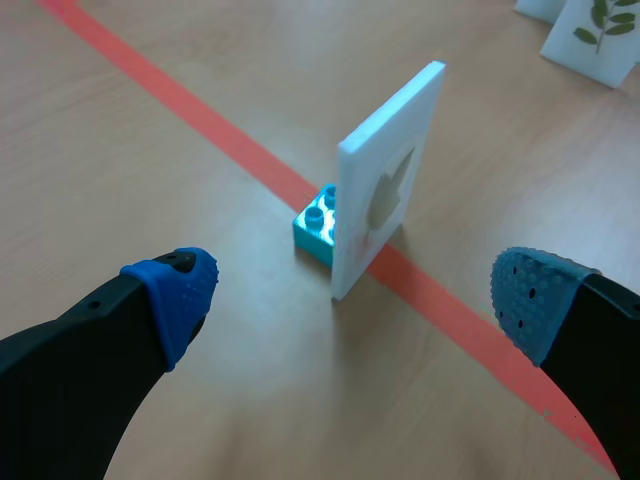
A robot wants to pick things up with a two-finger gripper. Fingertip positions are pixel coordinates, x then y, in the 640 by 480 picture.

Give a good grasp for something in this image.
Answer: [[333, 138], [434, 199]]

